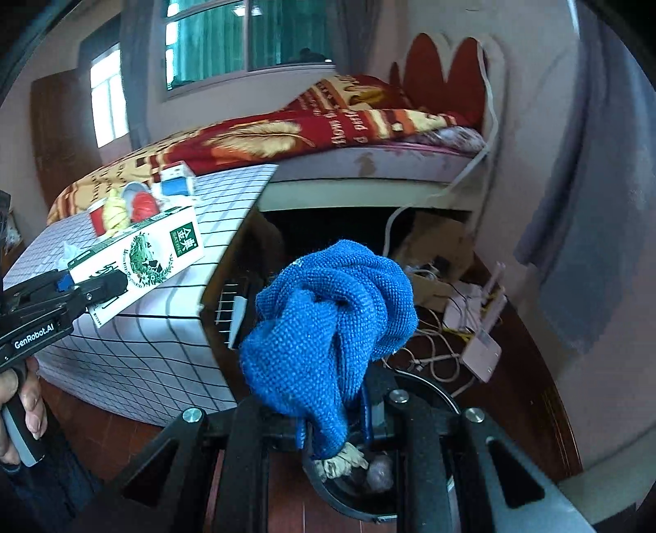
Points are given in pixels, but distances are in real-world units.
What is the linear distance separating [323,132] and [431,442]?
73.5cm

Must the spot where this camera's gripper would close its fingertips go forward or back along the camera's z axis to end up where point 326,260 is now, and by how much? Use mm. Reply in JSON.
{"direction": "back", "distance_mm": 27}

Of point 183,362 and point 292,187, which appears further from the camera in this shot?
point 292,187

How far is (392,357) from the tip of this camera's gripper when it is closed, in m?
0.58

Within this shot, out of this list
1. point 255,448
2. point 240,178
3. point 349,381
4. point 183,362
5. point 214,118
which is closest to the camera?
point 255,448

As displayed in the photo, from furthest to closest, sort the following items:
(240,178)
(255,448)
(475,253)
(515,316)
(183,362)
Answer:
(475,253) → (515,316) → (240,178) → (183,362) → (255,448)

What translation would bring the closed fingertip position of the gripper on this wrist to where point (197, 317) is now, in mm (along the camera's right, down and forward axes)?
(-129, -4, 87)

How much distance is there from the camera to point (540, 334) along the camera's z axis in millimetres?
546

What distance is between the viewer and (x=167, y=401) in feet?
1.10

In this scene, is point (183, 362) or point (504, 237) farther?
point (504, 237)

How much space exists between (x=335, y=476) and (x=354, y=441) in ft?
0.32

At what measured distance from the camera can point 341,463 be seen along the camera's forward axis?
1.342 feet

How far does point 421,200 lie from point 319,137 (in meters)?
0.40

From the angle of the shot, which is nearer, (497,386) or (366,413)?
(366,413)

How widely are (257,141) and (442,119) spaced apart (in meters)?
0.57

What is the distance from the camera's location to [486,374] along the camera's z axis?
0.57m

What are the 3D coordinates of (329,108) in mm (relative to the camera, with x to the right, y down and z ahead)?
(-4, -1007, 1194)

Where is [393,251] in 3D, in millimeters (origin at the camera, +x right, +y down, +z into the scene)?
(265, -133, 1028)

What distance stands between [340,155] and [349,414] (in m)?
0.71

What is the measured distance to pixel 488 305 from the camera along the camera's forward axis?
767 millimetres

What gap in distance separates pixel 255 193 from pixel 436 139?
584 millimetres

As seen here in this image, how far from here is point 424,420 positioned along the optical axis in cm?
6.4

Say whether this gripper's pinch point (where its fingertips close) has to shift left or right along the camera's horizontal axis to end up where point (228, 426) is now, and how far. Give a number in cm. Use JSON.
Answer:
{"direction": "left", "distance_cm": 3.4}

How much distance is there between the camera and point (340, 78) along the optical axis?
1.25m

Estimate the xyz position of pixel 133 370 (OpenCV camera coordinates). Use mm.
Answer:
(-302, 133, 280)

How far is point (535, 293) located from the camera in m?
0.58

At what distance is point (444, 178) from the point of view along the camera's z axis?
28.42 inches
